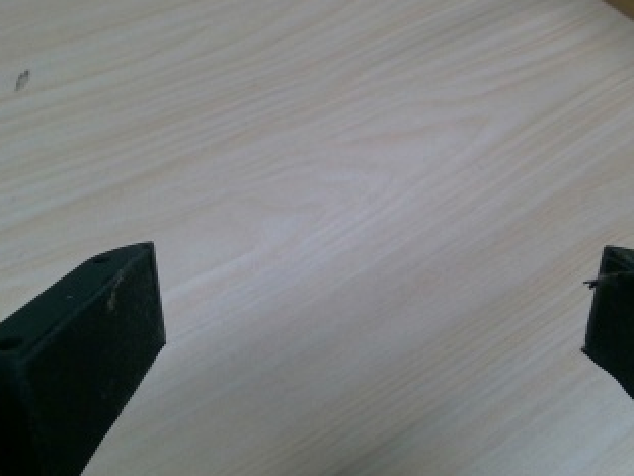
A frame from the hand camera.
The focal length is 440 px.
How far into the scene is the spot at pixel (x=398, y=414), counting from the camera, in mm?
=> About 144 mm from the camera.
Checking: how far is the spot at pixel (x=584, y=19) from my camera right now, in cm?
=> Roughly 25.4 cm from the viewpoint.
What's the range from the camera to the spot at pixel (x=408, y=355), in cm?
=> About 15.4 cm from the camera.
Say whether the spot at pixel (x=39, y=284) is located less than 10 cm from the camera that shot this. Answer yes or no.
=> No.
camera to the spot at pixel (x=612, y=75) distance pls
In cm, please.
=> That's 22.7 cm.
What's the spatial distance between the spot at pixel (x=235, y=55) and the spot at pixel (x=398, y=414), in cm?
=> About 19.9 cm.
